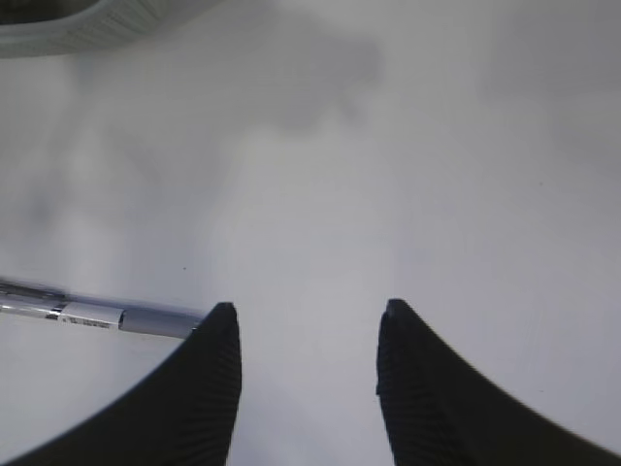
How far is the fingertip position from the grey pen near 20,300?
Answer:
Approx. 21.7cm
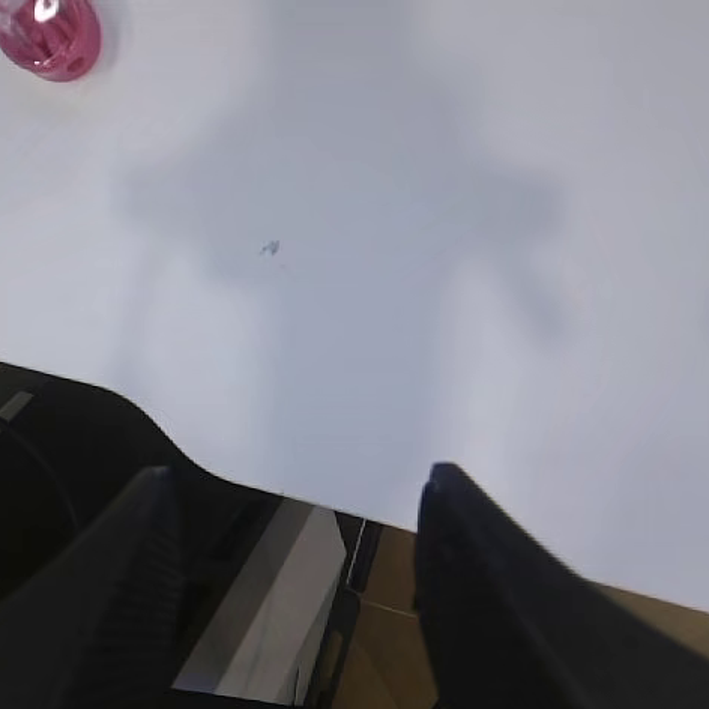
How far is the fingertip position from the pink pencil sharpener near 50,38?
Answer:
Approx. 22.8cm
